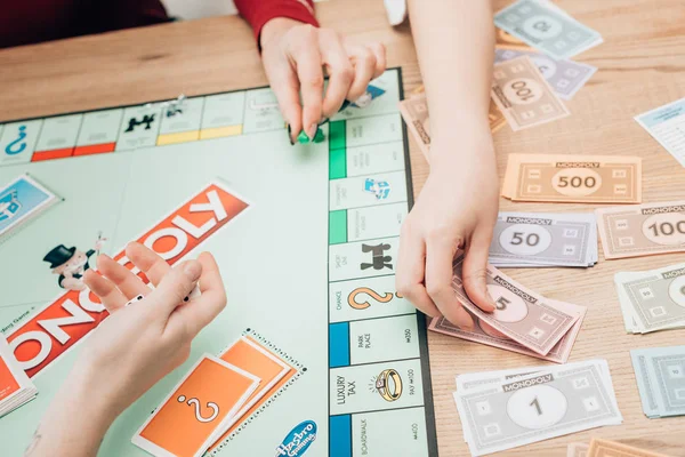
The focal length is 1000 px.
Q: How far into the scene is the stack of monopoly money at [516, 319], counting from the camera? [cm]
A: 65.9 centimeters.
Q: If you measured from the camera, would the surface at [168, 103] or the surface at [470, 184] be closer?
A: The surface at [470, 184].
Q: Is the surface at [670, 83] nearer to the camera than the orange game card at [259, 368], or the other way round?
A: The orange game card at [259, 368].
